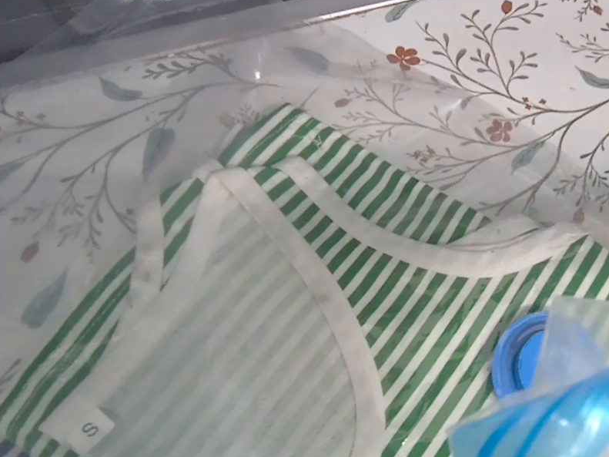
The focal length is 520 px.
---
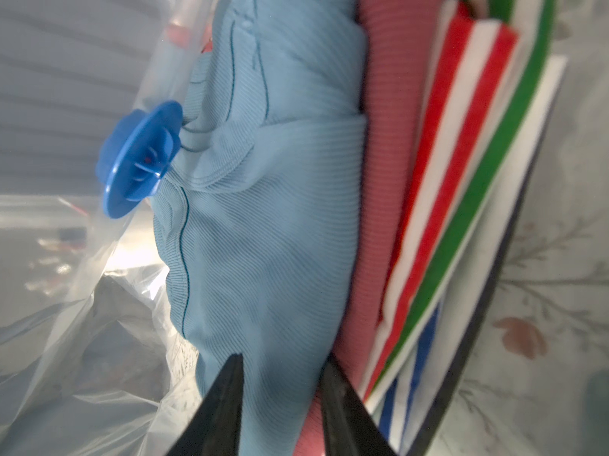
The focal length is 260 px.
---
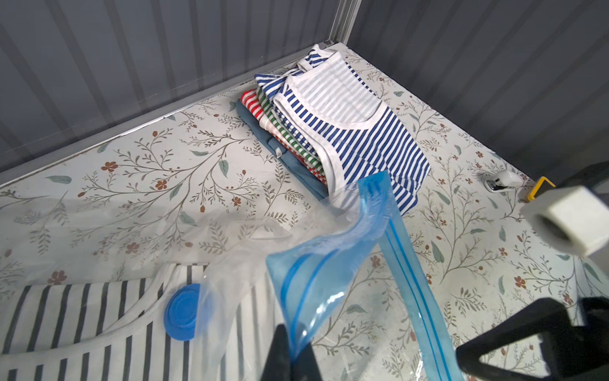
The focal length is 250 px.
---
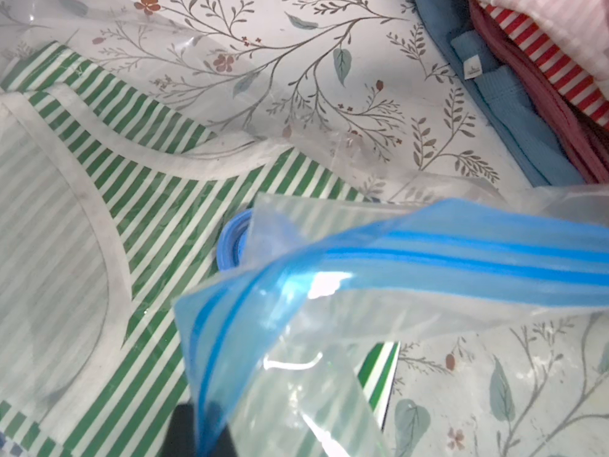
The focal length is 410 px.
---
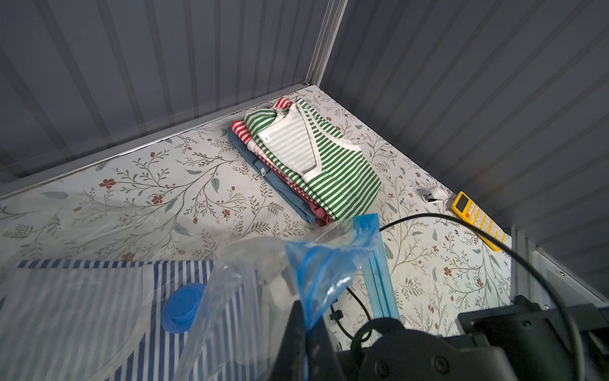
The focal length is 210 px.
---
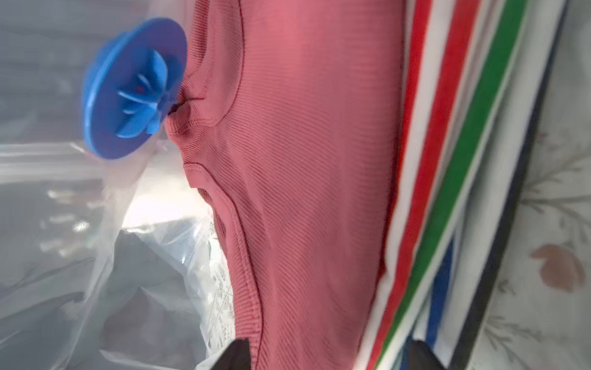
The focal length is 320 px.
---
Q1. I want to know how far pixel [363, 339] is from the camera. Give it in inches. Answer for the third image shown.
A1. around 11.7 inches

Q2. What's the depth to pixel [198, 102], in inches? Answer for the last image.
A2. around 9.0 inches

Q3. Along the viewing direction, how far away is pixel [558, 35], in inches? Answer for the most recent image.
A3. around 2.6 inches

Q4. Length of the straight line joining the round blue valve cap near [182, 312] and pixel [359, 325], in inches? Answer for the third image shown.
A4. around 8.0 inches

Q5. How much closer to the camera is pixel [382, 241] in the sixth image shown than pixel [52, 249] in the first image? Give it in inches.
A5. 8.9 inches

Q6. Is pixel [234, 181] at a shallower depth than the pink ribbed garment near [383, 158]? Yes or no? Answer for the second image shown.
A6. no

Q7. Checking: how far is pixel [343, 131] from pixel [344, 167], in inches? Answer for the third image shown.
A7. around 2.7 inches

